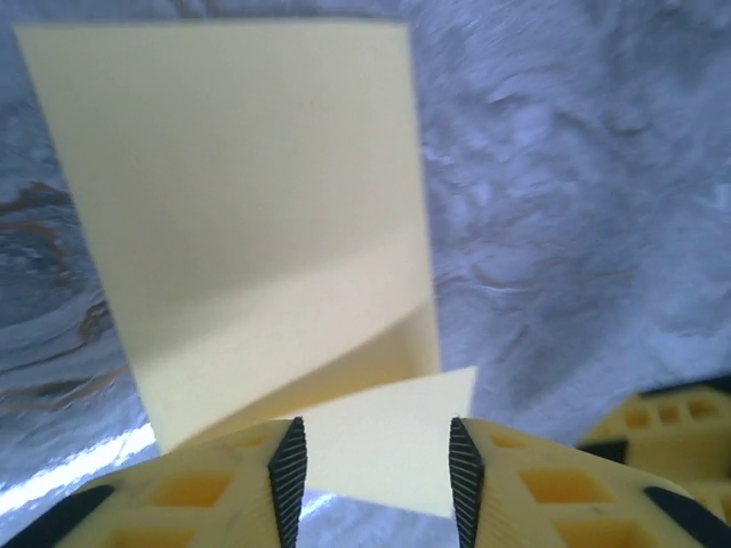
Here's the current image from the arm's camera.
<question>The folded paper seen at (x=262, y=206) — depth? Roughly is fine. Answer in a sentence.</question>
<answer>The camera is 12 cm from the folded paper seen at (x=262, y=206).</answer>
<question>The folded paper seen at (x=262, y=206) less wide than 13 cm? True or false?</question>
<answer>True</answer>
